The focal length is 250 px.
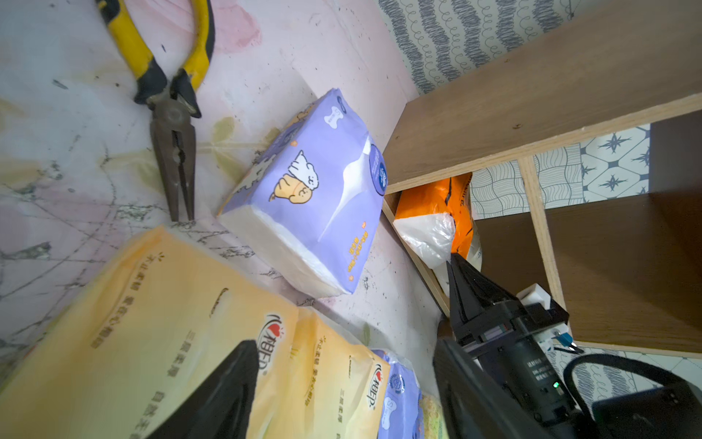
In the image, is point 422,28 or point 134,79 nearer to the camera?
point 134,79

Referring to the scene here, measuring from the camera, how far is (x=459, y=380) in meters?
0.077

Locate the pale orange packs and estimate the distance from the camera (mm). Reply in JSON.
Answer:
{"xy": [170, 323], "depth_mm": 105}

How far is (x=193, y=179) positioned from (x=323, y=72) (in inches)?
8.08

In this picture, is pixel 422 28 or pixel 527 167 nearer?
pixel 527 167

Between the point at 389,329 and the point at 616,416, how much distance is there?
19.2 centimetres

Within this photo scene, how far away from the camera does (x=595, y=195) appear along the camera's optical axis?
68.4 cm

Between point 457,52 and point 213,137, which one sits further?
point 457,52

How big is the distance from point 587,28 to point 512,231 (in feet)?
1.088

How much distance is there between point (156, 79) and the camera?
143 millimetres

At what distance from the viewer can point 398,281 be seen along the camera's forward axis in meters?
0.346

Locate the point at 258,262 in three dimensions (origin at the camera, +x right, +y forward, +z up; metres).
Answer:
(-0.068, 0.190, -0.035)

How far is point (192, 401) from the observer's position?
6.5 centimetres

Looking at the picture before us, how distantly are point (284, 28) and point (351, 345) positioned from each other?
11.36 inches

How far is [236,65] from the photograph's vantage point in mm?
203

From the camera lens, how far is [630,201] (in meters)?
0.430

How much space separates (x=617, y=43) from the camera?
235mm

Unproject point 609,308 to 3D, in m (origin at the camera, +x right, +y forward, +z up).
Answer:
(0.373, 0.348, -0.125)
